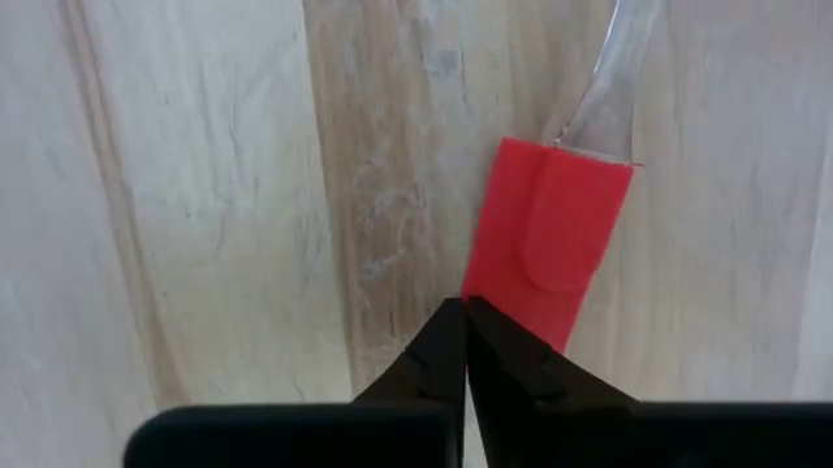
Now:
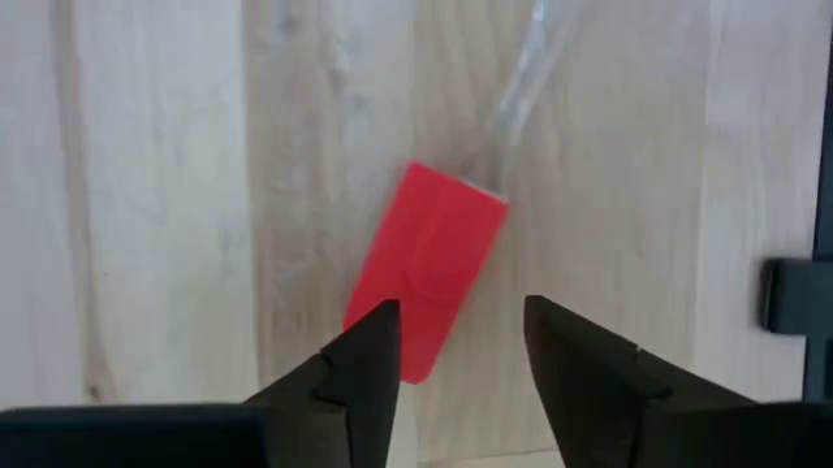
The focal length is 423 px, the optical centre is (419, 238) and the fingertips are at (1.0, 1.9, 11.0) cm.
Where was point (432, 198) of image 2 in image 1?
[539, 177]
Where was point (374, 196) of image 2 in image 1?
[470, 176]
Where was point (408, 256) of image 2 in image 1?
[517, 245]
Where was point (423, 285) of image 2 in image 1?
[539, 276]
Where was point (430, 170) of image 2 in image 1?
[532, 147]
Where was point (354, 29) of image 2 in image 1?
out of view
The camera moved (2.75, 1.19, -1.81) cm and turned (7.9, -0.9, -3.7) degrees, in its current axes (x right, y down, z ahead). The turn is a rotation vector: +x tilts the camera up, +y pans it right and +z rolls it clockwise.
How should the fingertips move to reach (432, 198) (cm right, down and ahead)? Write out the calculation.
Match in image 1: (539, 177)
Lens distortion: small
Without the rotation = (539, 177) rotated by (-7.9, 0.9, 3.7) degrees = (547, 244)
Shift in x = 547 - 432 = 115 px
Pixels from centre = 547 - 419 = 128 px
Depth = (focal length * move right - pixels from centre * move ahead) / shift = (423 * 2.75 - 128 * (-1.81)) / 115 = (1163.25 - (-231.68)) / 115 = 1394.93 / 115 = 12.1 cm
Right of the camera = (x - centre x) * depth / focal length = (432 - 419) * 12.1 / 423 = 0.4 cm
Down from the camera = (y - centre y) * depth / focal length = (198 - 238) * 12.1 / 423 = -1.1 cm
Offset = (right, down, depth) - fingertips = (0.4, -1.1, 12.1) - (1.0, 1.9, 11.0) = (-0.6, -3.0, 1.1) cm
Between the fingers? no
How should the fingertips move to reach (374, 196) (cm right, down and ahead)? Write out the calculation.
Match in image 1: (470, 176)
Lens distortion: small
Without the rotation = (470, 176) rotated by (-7.9, 0.9, 3.7) degrees = (478, 238)
Shift in x = 478 - 374 = 104 px
Pixels from centre = 478 - 419 = 59 px
Depth = (focal length * move right - pixels from centre * move ahead) / shift = (423 * 2.75 - 59 * (-1.81)) / 104 = (1163.25 - (-106.79)) / 104 = 1270.04 / 104 = 12.2 cm
Right of the camera = (x - centre x) * depth / focal length = (374 - 419) * 12.2 / 423 = -1.3 cm
Down from the camera = (y - centre y) * depth / focal length = (196 - 238) * 12.2 / 423 = -1.2 cm
Offset = (right, down, depth) - fingertips = (-1.3, -1.2, 12.2) - (1.0, 1.9, 11.0) = (-2.3, -3.1, 1.2) cm
Between the fingers? no
